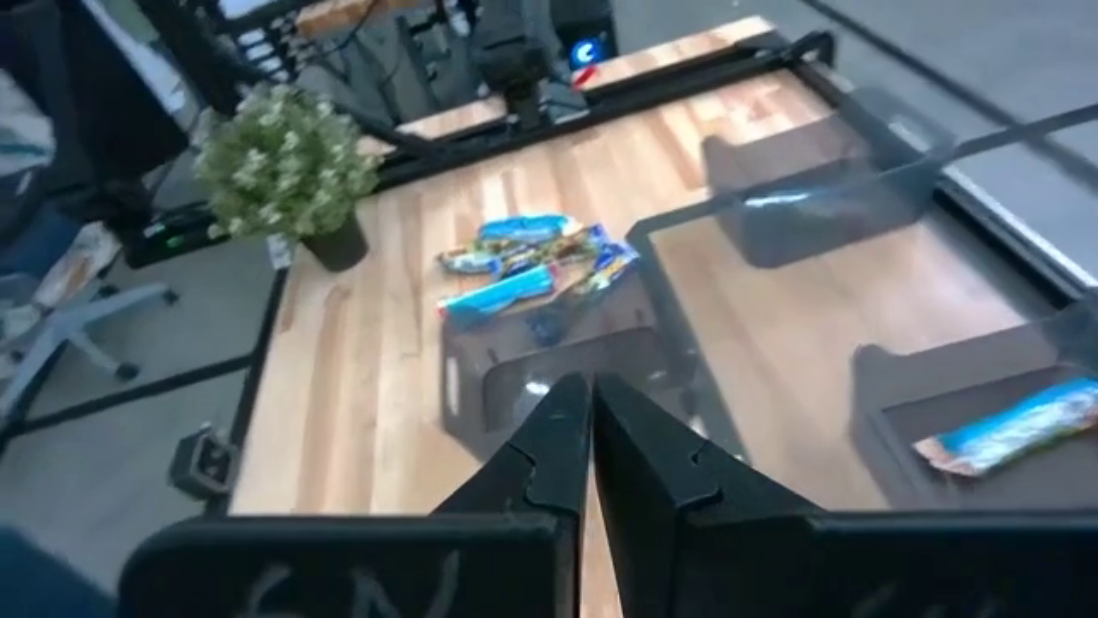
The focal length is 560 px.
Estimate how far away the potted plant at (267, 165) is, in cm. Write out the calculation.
Actual size ≈ 17.4 cm
Edge pixels: (199, 145), (365, 195)
Size in pixels = √((365 - 199)² + (195 - 145)²) = 173 px
Distance = focal length · actual size / size in pixels = 560 · 17.4 / 173 = 56.3 cm
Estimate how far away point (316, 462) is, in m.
0.51
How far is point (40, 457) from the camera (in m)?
1.80
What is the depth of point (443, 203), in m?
0.76
